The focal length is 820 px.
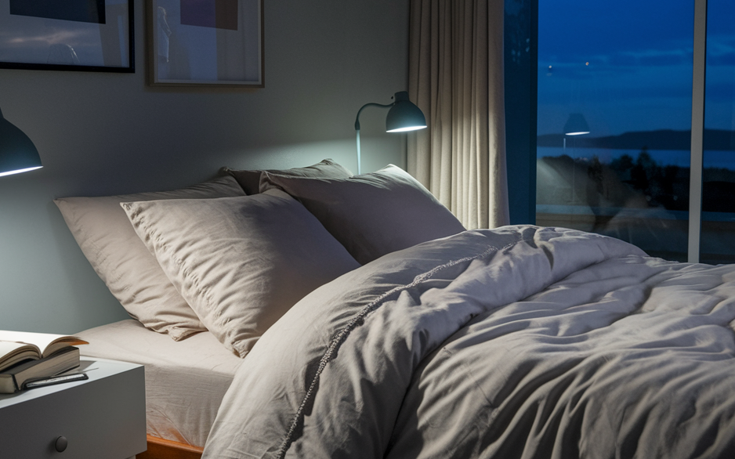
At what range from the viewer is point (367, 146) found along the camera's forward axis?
13.2 feet

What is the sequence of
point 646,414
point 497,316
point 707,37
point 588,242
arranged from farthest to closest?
point 707,37 → point 588,242 → point 497,316 → point 646,414

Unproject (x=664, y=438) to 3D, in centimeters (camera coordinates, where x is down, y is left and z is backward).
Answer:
(35, -50, -140)

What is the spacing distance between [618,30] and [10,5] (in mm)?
3482

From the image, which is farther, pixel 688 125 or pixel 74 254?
pixel 688 125

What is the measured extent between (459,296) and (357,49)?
2.26 m

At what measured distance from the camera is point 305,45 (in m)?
3.50

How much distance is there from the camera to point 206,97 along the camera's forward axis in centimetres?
295

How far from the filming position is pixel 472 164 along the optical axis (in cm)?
431

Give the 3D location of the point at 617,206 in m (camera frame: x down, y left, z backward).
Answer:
(-0.13, -1.43, -4.71)

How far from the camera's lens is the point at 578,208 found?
477 cm

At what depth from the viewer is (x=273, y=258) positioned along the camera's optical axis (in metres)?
2.17

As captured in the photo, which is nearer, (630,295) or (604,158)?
(630,295)

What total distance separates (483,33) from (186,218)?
2.49 metres

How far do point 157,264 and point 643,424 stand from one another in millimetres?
1421

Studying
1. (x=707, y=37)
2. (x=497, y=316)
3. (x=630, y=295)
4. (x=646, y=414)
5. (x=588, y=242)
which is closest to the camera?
(x=646, y=414)

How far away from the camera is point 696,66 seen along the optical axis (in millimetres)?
4256

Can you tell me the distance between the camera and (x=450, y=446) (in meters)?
1.56

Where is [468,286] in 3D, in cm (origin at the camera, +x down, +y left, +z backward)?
(13, -24, -195)

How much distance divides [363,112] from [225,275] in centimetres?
203

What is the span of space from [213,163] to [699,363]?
1932mm

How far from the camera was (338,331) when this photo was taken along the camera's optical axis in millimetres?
1732
